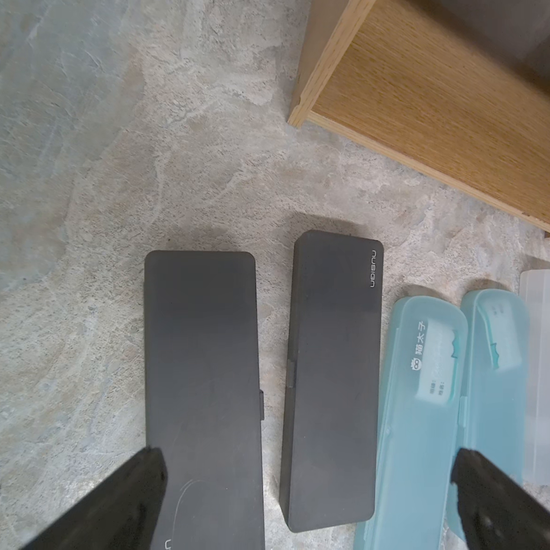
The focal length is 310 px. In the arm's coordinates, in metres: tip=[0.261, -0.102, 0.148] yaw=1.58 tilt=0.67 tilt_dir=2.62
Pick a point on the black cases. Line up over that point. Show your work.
Black cases: pixel (204, 378)
Going straight down, the gripper lands at: (245, 382)
Offset right in the picture ≈ -0.025 m
Offset up in the picture ≈ 0.004 m
Picture right, in the arm's axes = (cos(yaw), sin(yaw)) = (cos(1.58), sin(1.58)) = (-0.009, 1.000)
Picture up, in the arm's axes = (-sin(yaw), cos(yaw)) = (-1.000, -0.009)
Move = offset right × picture right + offset up × picture up = -0.025 × (-0.009, 1.000) + 0.004 × (-1.000, -0.009) = (-0.004, -0.025) m
Goal = tip + move = (0.261, -0.102) + (-0.004, -0.025) = (0.257, -0.127) m
Distance to move = √((-0.004)² + (-0.025)²) = 0.025 m
Lined up already (within 0.02 m)? 0.025 ≥ 0.02, so no
